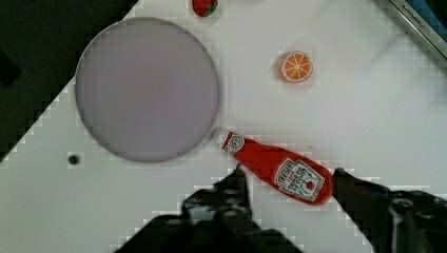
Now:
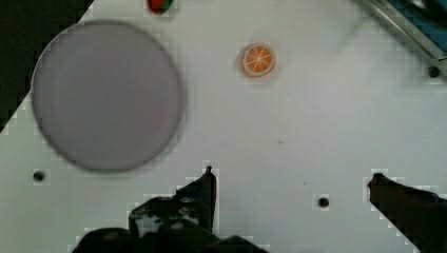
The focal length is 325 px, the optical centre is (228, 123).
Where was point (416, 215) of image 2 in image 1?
on the gripper
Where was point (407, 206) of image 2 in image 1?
on the gripper
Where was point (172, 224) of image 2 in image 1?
on the gripper
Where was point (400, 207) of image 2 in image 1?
on the gripper
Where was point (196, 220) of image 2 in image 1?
on the gripper
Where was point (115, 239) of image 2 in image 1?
on the gripper
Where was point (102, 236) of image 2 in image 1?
on the gripper
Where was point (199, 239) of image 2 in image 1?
on the gripper
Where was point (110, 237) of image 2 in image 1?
on the gripper
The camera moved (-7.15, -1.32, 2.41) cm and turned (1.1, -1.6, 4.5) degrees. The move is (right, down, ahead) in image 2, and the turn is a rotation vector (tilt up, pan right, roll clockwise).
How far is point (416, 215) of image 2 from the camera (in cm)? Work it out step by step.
In image 1: it moves with the camera, so can't triangulate
Depth by eye ~ 13.5 cm
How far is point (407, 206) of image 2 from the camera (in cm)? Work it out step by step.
In image 1: it moves with the camera, so can't triangulate
Depth by eye ~ 14.4 cm
